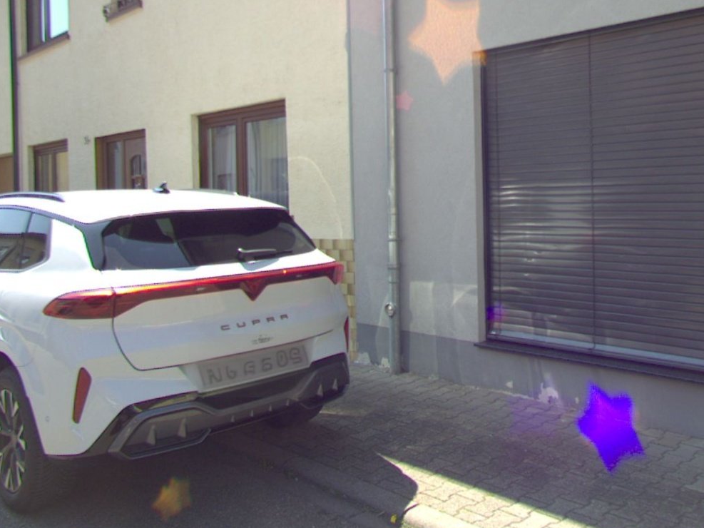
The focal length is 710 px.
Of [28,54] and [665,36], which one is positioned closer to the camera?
[665,36]

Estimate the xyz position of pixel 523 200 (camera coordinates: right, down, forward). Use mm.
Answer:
(1282, -450, 5185)

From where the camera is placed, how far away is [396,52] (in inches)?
231

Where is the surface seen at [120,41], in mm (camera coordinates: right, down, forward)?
(-3167, -3013, 10117)

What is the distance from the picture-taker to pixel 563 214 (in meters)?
4.89

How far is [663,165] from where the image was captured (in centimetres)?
430

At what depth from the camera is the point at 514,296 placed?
5227 mm

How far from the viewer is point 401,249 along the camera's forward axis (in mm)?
6020

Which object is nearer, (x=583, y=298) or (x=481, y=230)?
(x=583, y=298)

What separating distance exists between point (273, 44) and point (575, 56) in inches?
140

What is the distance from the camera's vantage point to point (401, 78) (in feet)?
19.5

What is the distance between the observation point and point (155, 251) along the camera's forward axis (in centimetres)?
367

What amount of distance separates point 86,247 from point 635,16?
11.3 ft

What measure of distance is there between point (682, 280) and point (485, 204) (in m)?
1.63

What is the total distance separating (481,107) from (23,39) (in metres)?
10.9

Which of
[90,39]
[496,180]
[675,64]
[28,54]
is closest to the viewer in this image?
[675,64]

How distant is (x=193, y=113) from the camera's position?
28.4 feet

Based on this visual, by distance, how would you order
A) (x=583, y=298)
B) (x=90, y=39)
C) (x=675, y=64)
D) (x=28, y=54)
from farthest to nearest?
(x=28, y=54) > (x=90, y=39) > (x=583, y=298) > (x=675, y=64)

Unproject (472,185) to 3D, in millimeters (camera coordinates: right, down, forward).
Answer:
(936, -586, 5406)

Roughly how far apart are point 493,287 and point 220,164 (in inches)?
196

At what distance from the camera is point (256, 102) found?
7.61 metres

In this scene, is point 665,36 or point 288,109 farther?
point 288,109

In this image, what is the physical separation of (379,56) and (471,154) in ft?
4.45
